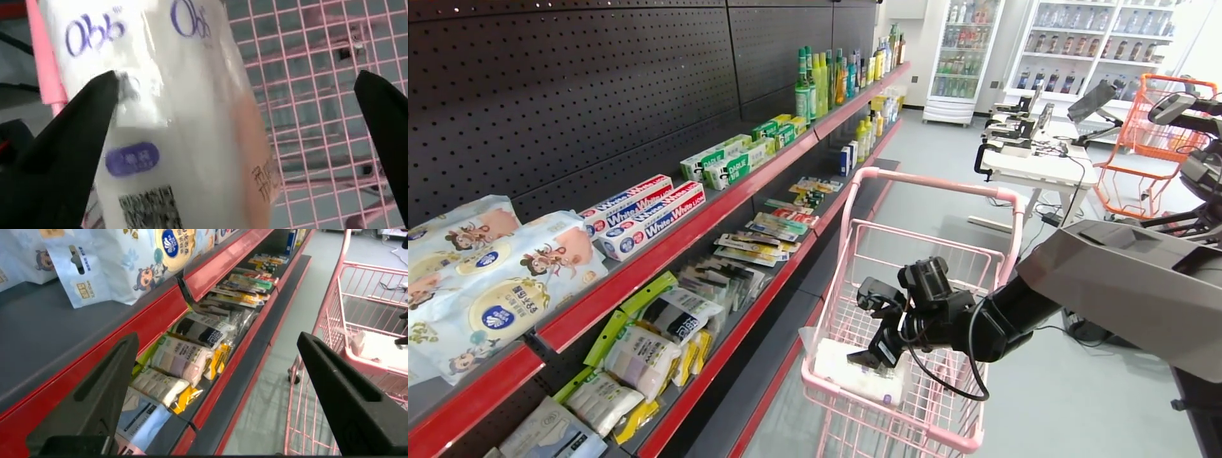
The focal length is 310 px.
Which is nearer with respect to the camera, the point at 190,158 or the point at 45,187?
the point at 45,187

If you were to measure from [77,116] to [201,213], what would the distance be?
2.67 inches

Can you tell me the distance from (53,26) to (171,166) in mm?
83

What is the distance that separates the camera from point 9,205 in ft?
0.231

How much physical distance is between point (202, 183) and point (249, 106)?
0.074 meters

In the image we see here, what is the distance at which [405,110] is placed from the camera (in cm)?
9.3

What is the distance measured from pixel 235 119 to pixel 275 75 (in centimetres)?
72.1

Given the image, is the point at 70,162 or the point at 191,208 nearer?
the point at 70,162

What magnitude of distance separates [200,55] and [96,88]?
5.5 cm

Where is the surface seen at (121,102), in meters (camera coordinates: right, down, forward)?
(-0.035, -0.005, 0.130)

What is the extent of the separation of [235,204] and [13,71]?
2.825 feet

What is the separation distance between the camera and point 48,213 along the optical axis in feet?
0.254

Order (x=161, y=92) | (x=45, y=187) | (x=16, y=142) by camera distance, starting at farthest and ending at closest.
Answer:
(x=16, y=142)
(x=161, y=92)
(x=45, y=187)

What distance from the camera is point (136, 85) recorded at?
0.129m

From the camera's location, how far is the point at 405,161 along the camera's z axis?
0.292 feet

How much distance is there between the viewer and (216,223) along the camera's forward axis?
137 millimetres

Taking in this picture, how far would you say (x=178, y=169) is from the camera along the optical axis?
0.132 metres

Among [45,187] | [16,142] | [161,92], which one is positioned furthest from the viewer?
[16,142]

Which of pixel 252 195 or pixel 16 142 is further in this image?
pixel 16 142

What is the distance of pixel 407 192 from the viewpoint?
89mm

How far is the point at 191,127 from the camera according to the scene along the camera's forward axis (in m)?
0.135

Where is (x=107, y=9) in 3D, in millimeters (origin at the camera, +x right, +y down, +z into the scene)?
(-41, -44, 128)

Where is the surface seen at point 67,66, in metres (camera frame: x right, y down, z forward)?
(-0.060, -0.021, 0.136)
